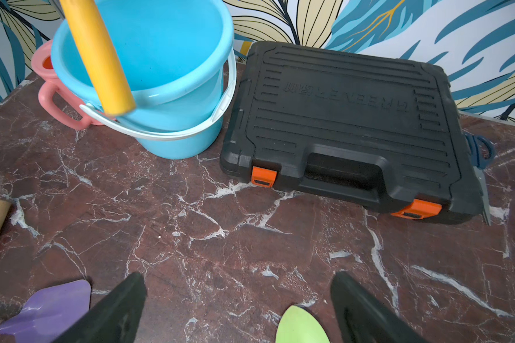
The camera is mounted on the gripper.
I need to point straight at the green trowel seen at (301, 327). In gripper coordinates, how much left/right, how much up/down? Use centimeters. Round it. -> 9 cm to the right, then 21 cm down
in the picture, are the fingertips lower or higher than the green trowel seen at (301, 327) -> higher
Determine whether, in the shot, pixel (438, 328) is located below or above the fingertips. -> below
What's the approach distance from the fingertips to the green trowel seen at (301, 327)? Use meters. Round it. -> 0.09 m
